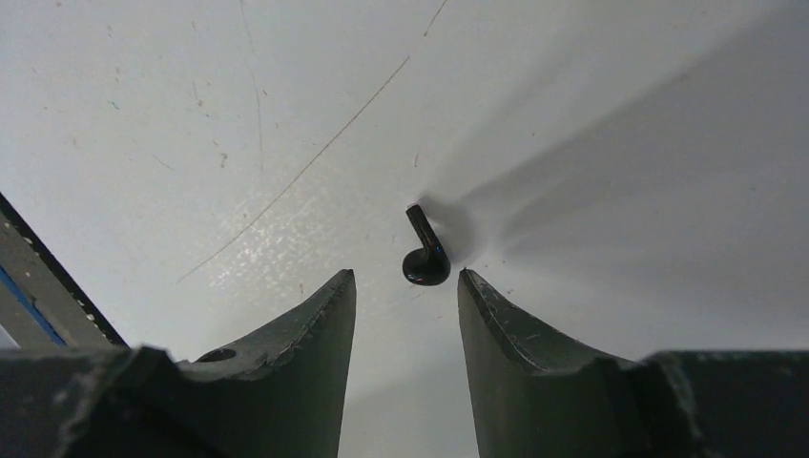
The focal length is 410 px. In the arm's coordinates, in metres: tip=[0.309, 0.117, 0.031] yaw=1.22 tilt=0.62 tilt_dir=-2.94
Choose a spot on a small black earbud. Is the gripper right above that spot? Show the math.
Small black earbud: pixel (425, 264)
Where the gripper would land: (415, 266)
Offset right in the image ≈ 0.004 m
Offset up in the image ≈ 0.001 m
Image right, in the arm's axes = (cos(yaw), sin(yaw)) = (cos(1.22), sin(1.22)) = (0.344, 0.939)
Image up, in the arm's axes = (-sin(yaw), cos(yaw)) = (-0.939, 0.344)
Move = offset right × image right + offset up × image up = 0.004 × (0.344, 0.939) + 0.001 × (-0.939, 0.344) = (0.000, 0.004) m
New position = tip + move = (0.309, 0.117) + (0.000, 0.004) = (0.309, 0.121) m
Length of the move = √(0.000² + 0.004²) = 0.004 m
Lined up (within 0.02 m)? 0.004 < 0.02, so yes
